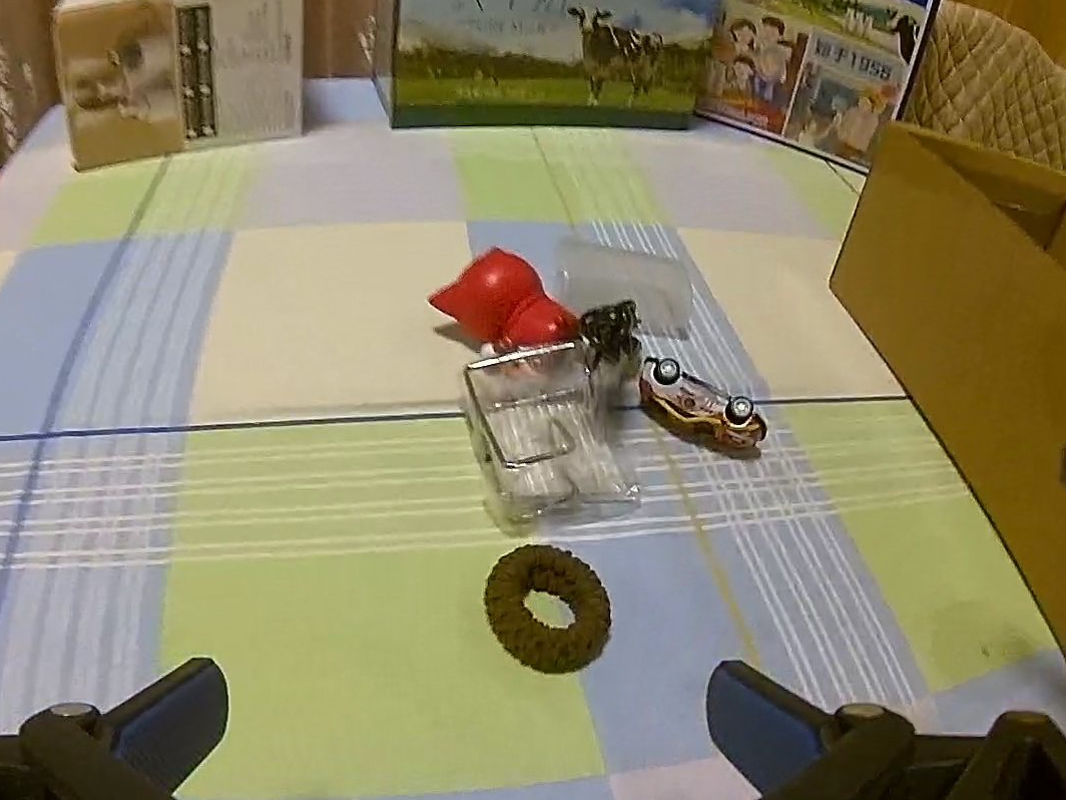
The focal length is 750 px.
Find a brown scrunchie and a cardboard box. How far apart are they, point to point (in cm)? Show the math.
Brown scrunchie: pixel (546, 569), depth ~ 27.6 cm
Cardboard box: pixel (1019, 308), depth ~ 28.4 cm
Difference across the image ~ 26.5 cm
Depth difference = 28.4 - 27.6 = 0.8 cm
Total distance = sqrt(difference across the image**2 + depth difference**2) = sqrt(26.5**2 + 0.8**2) = 26.5 cm
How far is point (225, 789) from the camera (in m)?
0.217
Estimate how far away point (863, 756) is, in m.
0.079
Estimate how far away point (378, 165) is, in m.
0.501
